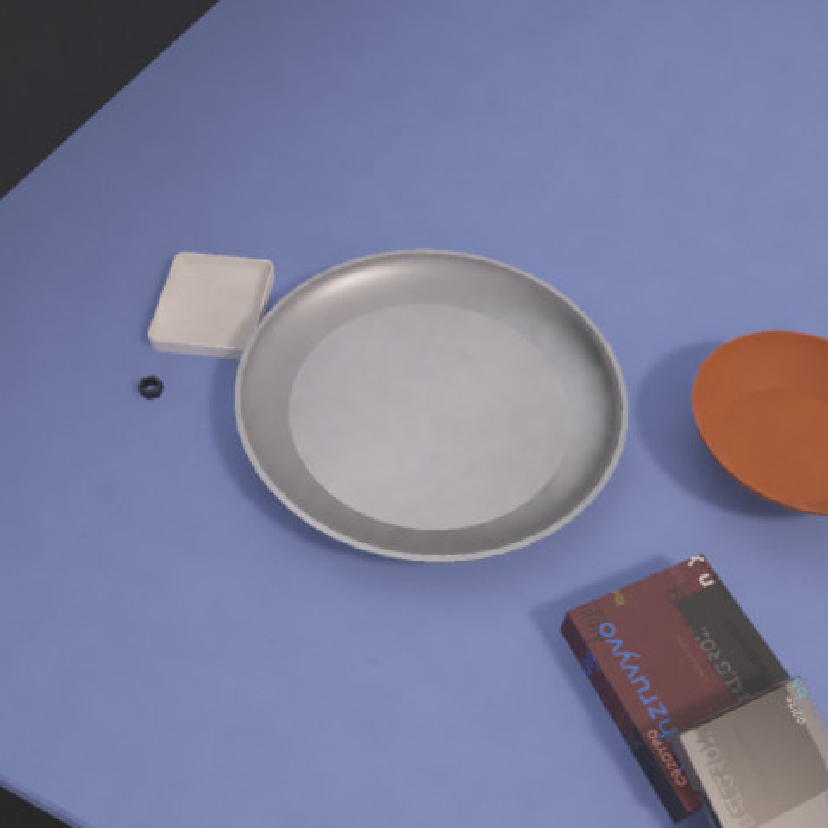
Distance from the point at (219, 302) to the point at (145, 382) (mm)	79 millimeters
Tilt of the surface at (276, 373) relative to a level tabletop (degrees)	26°
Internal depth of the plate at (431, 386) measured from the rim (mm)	20 millimeters
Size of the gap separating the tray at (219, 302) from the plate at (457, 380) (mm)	8 millimeters
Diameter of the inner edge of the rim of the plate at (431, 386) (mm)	222 millimeters
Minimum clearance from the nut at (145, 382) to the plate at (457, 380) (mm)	49 millimeters
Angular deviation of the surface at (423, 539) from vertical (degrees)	65°
